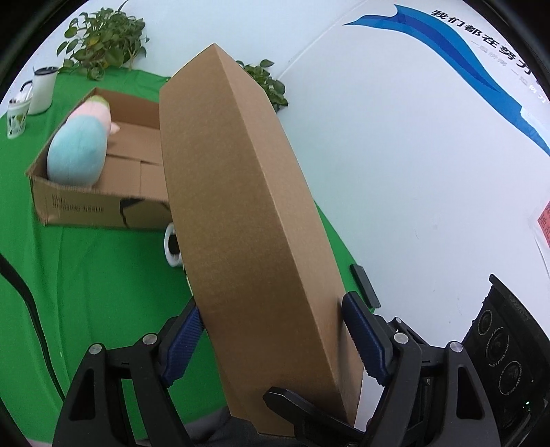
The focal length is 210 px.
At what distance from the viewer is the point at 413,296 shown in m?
0.613

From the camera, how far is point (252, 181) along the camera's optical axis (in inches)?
3.27

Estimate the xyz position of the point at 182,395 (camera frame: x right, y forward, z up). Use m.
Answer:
(-0.103, 0.170, -0.174)

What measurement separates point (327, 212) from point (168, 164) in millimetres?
819

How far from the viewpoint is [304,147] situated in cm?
95.6

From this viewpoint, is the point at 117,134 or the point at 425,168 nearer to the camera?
the point at 117,134

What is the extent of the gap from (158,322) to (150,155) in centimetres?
34.7

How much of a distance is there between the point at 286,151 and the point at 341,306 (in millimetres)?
102

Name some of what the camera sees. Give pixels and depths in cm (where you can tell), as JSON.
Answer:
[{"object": "blue-pink plush toy", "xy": [79, 148]}, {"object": "long flat brown cardboard box", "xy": [248, 220], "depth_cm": 8.4}, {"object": "white hair dryer", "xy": [172, 248], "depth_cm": 24.3}, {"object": "open cardboard tray", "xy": [103, 203], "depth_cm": 19.7}]

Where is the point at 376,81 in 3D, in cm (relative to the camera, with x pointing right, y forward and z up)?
(46.4, 68.9, 71.7)

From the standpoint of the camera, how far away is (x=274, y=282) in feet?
0.263

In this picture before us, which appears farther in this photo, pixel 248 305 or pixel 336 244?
pixel 336 244

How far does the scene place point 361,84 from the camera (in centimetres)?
74.1

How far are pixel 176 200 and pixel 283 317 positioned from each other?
0.245 ft

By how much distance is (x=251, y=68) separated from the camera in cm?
92.9

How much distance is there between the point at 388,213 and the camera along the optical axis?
693 mm

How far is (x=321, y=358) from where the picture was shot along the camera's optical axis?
0.074 m

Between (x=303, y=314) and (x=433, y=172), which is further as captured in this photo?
(x=433, y=172)
